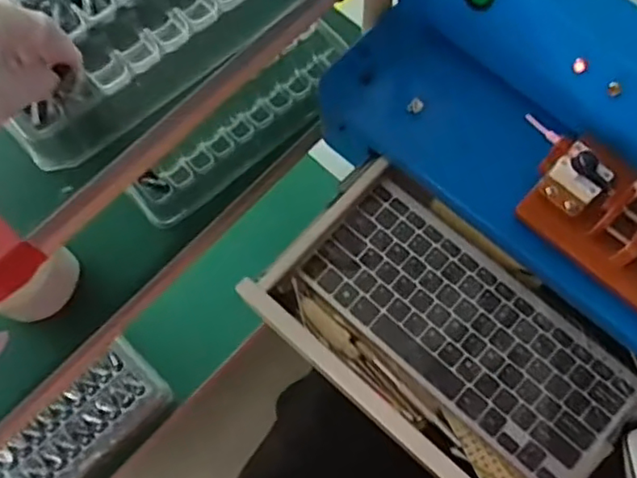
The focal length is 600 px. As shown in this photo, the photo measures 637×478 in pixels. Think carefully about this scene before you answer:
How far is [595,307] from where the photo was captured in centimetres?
44.1

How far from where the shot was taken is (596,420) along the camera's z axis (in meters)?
0.46

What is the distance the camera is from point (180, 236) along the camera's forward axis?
0.57m

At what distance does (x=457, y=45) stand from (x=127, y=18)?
0.833 feet

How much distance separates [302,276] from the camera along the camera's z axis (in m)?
0.52

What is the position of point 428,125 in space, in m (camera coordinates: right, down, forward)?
(0.094, -0.096, 0.513)

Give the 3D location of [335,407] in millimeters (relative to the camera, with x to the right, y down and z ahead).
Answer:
(15, 148, 518)

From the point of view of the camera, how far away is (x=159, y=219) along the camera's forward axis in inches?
22.17

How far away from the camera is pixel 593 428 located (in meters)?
0.46

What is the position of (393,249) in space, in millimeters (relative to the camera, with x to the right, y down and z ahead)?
(65, 10, 518)

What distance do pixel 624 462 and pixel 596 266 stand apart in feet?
0.52

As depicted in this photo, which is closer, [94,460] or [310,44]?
[310,44]

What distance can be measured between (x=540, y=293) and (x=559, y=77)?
170 mm

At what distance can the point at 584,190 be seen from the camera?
427mm

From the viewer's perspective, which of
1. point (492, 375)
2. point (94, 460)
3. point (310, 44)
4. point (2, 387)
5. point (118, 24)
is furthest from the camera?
point (94, 460)

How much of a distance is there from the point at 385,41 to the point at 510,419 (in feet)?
1.08

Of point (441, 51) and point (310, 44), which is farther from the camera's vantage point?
point (310, 44)

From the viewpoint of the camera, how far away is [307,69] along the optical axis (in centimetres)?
59.3

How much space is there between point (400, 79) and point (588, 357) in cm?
27.7

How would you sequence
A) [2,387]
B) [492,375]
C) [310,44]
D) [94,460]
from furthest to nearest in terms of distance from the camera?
[94,460]
[310,44]
[2,387]
[492,375]

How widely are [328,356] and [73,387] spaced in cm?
52.7

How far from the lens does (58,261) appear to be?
0.53 meters

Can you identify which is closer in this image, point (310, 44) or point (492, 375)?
point (492, 375)
